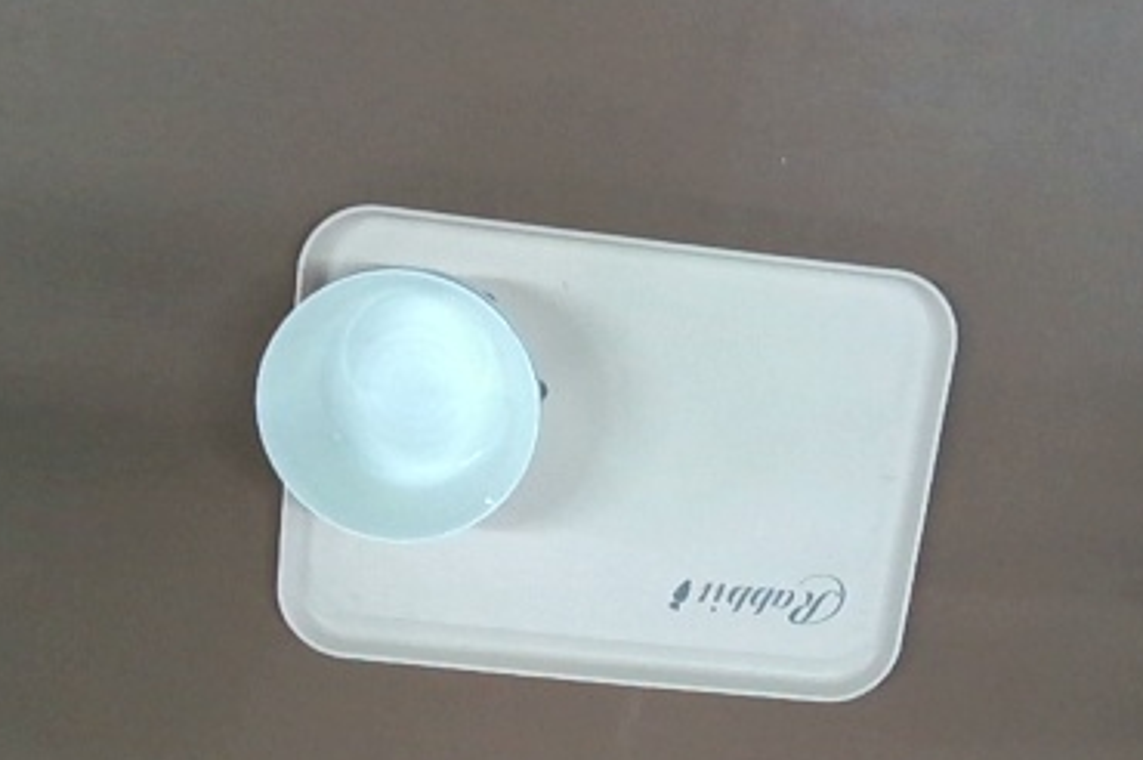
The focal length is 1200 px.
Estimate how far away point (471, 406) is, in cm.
55.0
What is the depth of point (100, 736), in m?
0.60
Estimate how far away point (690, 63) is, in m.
0.54
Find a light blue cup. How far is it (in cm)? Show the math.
Position in the image: (400, 387)
Edges: (257, 404), (539, 404)
Apparent size = 539 - 257 = 282 px
Real size ~ 11.9 cm
Depth = focal length * real size / apparent size = 1200 * 11.9 / 282 = 50.6 cm
